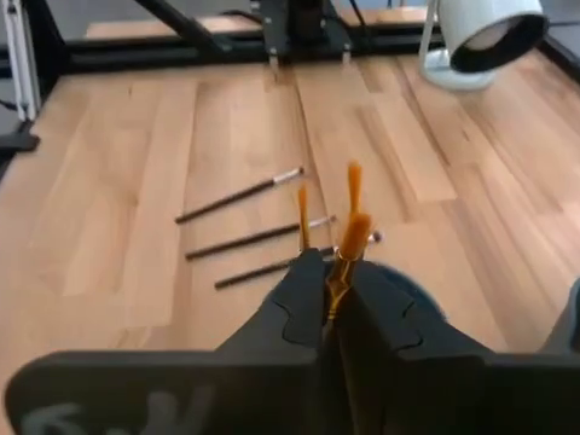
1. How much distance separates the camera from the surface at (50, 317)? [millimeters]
About 309 mm.
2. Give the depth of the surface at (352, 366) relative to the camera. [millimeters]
About 83 mm.
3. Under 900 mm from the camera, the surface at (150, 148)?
Yes.
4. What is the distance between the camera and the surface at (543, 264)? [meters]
About 0.335 m.
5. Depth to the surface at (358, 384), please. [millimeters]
About 79 mm.
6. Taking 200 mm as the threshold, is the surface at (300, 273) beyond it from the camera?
No.
